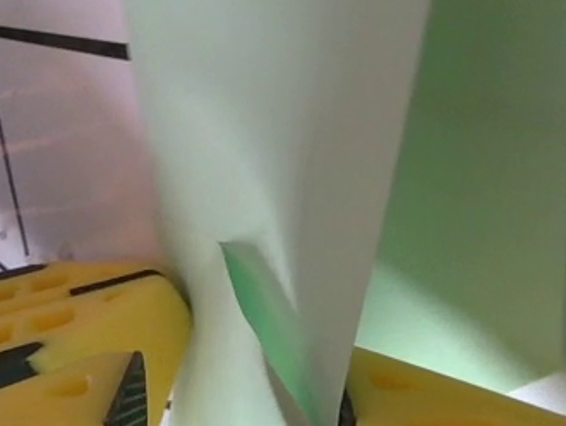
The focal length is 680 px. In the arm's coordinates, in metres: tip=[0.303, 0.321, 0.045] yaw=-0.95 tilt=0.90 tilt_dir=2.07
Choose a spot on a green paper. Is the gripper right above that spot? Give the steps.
Green paper: pixel (479, 215)
Where the gripper would land: (380, 295)
Offset right in the picture ~ 0.016 m
Offset up in the picture ~ 0.021 m
Picture right, in the arm's axes = (cos(yaw), sin(yaw)) = (cos(-0.95), sin(-0.95)) = (0.582, -0.813)
Picture up, in the arm's axes = (-sin(yaw), cos(yaw)) = (0.813, 0.582)
Move = offset right * picture right + offset up * picture up = 0.016 * (0.582, -0.813) + 0.021 * (0.813, 0.582) = (0.026, -0.001) m
Target = tip + move = (0.303, 0.321) + (0.026, -0.001) = (0.329, 0.320) m
Distance to move = sqrt(0.026**2 + (-0.001)**2) = 0.026 m
Lined up (within 0.02 m)? 0.026 >= 0.02, so no
